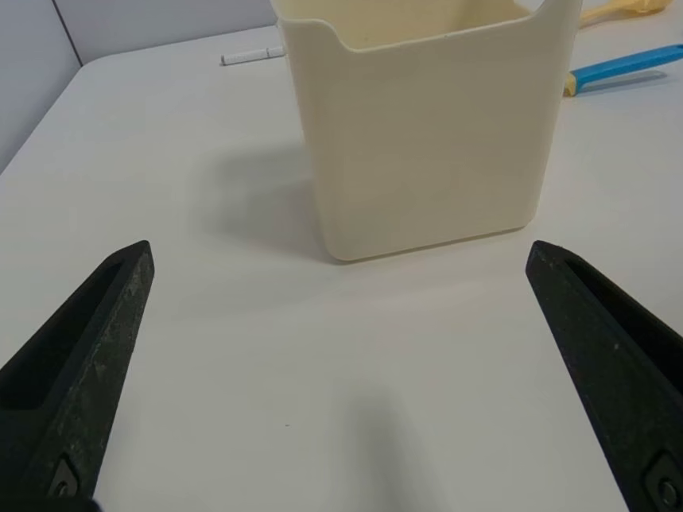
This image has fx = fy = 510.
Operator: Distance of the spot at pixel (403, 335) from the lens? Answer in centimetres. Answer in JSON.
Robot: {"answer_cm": 23.8}
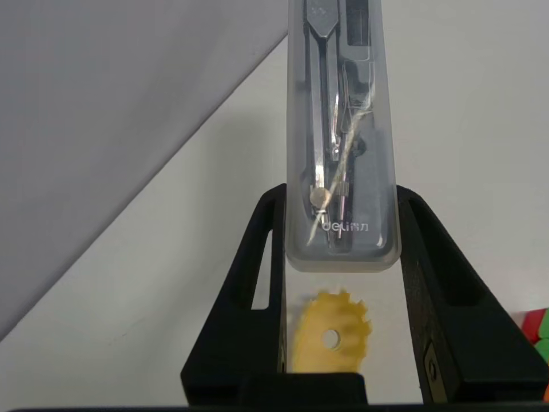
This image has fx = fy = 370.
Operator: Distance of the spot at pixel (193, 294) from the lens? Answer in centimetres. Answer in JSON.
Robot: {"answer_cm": 22.4}
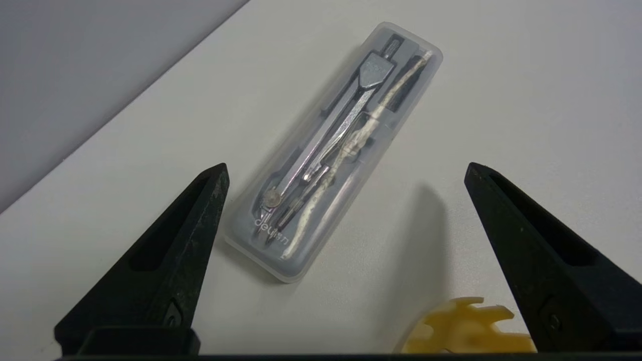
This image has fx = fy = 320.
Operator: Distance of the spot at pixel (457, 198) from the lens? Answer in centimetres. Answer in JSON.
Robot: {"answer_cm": 15.3}
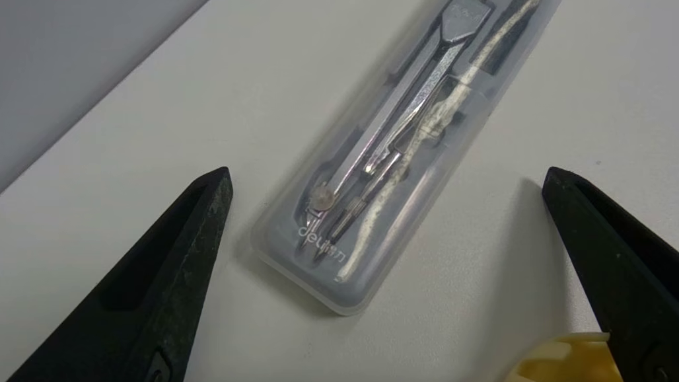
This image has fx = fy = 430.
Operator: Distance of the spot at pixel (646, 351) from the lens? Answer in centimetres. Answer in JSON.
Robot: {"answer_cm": 8.0}
